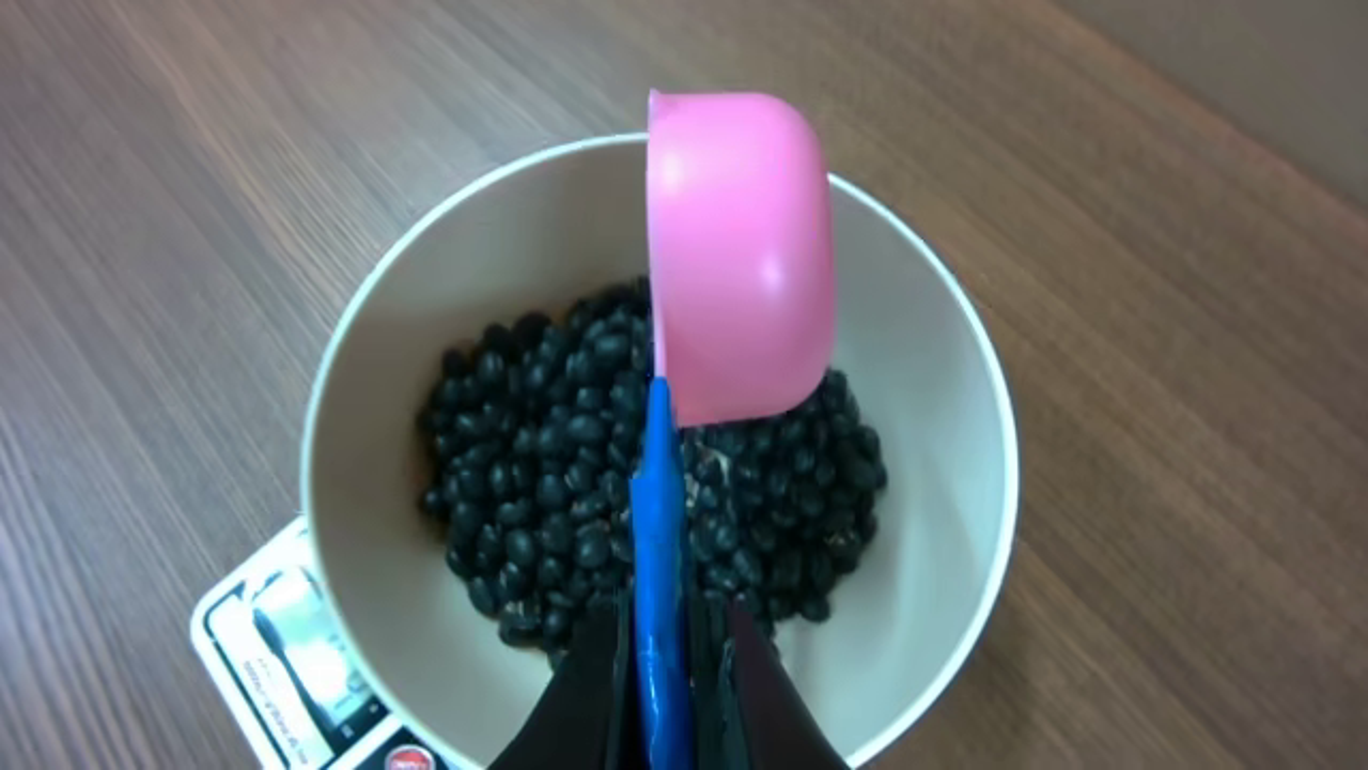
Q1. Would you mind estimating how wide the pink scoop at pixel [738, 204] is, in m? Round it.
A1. I'd estimate 0.03 meters.

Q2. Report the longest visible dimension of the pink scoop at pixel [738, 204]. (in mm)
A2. About 66 millimeters, I think.

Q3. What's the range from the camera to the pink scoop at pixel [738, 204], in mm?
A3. 125 millimeters or so.

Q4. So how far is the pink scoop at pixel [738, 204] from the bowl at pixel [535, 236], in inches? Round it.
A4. About 4 inches, straight-line.

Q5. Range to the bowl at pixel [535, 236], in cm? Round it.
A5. 21 centimeters.

